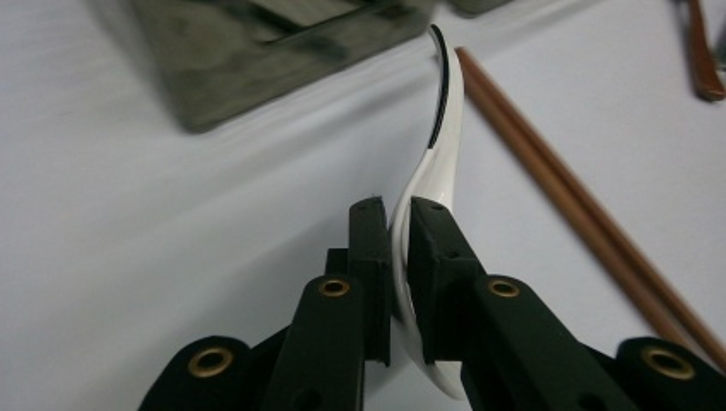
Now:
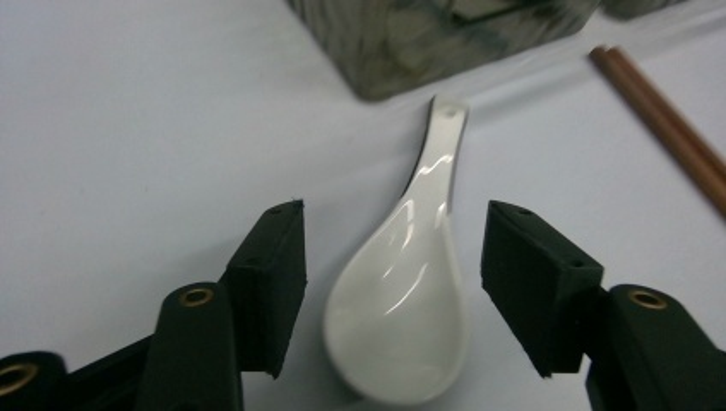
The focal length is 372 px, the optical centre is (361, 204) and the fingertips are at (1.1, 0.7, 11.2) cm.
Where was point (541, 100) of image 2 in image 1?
[389, 108]
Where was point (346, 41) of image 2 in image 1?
[153, 71]
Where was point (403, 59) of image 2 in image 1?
[216, 86]
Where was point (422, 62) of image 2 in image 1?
[244, 86]
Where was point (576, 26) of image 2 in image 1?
[422, 26]
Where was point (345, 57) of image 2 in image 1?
[161, 87]
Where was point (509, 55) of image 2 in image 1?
[354, 63]
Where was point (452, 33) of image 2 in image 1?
[268, 54]
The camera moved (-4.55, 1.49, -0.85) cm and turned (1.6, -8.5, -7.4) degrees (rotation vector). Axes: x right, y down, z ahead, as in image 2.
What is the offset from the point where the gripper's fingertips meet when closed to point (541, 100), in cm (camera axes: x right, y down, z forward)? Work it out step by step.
In image 1: (389, 108)
Lens distortion: small
Without the rotation = (389, 108) rotated by (-1.6, 8.5, 7.4) degrees = (457, 125)
Shift in x = 457 - 541 = -84 px
Pixels from centre = 457 - 361 = 96 px
Depth = (focal length · move right - pixels from centre · move ahead) / shift = (372 · (-4.55) - 96 · (-0.85)) / (-84) = (-1692.6 - (-81.6)) / (-84) = -1611 / (-84) = 19.2 cm
Right of the camera = (x - centre x) · depth / focal length = (541 - 361) · 19.2 / 372 = 9.3 cm
Down from the camera = (y - centre y) · depth / focal length = (100 - 204) · 19.2 / 372 = -5.4 cm
Offset = (right, down, depth) - fingertips = (9.3, -5.4, 19.2) - (1.1, 0.7, 11.2) = (8.2, -6.1, 8.0) cm
Between the fingers? no
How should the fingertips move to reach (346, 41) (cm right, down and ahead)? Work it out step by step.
In image 1: (153, 71)
Lens distortion: small
Without the rotation = (153, 71) rotated by (-1.6, 8.5, 7.4) degrees = (238, 70)
Shift in x = 238 - 346 = -108 px
Pixels from centre = 238 - 361 = -123 px
Depth = (focal length · move right - pixels from centre · move ahead) / shift = (372 · (-4.55) - (-123) · (-0.85)) / (-108) = (-1692.6 - 104.55) / (-108) = -1797.15 / (-108) = 16.6 cm
Right of the camera = (x - centre x) · depth / focal length = (346 - 361) · 16.6 / 372 = -0.7 cm
Down from the camera = (y - centre y) · depth / focal length = (41 - 204) · 16.6 / 372 = -7.3 cm
Offset = (right, down, depth) - fingertips = (-0.7, -7.3, 16.6) - (1.1, 0.7, 11.2) = (-1.8, -8.0, 5.4) cm
Between the fingers? no
